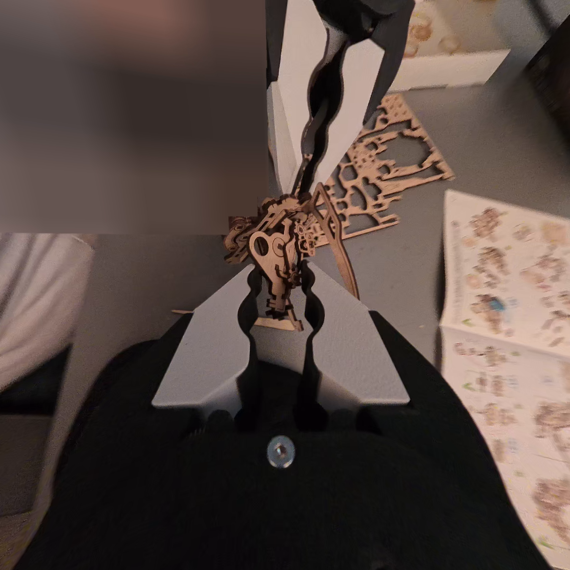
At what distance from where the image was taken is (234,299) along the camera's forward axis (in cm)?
10.2

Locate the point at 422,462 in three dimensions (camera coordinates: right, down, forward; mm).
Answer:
(28, 36, 49)

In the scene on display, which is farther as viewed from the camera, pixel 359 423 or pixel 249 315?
pixel 249 315

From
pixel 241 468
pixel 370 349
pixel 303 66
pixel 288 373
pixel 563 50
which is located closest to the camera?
pixel 241 468

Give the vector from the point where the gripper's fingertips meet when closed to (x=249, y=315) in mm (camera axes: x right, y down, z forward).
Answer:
(-14, 26, -50)

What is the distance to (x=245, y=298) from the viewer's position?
102 millimetres

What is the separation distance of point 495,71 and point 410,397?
1.596 ft

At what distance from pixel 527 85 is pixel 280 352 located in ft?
1.57

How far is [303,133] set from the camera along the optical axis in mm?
141

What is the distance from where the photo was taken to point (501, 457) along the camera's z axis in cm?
18.7

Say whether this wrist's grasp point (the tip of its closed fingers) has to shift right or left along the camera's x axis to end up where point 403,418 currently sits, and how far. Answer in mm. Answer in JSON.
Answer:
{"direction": "right", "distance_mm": 31}

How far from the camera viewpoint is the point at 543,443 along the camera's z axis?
19.1 centimetres

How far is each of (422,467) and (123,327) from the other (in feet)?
0.72

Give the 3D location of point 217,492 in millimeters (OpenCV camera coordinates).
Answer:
(-13, 39, 45)

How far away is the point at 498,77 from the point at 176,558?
0.53 metres

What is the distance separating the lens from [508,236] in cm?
24.8

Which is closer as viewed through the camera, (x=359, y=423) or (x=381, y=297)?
(x=359, y=423)

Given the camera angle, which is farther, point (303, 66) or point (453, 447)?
point (303, 66)

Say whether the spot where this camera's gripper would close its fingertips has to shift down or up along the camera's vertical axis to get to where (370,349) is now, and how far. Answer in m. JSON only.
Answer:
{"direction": "down", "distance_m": 0.034}

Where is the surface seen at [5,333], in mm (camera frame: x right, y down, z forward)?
(-241, 42, 206)

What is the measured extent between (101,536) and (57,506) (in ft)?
0.05

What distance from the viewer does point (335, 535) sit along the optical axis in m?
0.04

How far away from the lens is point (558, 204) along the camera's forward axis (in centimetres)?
26.6

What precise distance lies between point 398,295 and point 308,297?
0.497 feet

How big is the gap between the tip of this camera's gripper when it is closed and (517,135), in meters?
0.36

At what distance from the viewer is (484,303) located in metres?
0.22

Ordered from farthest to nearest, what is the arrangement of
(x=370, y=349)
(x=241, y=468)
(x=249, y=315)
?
(x=249, y=315)
(x=370, y=349)
(x=241, y=468)
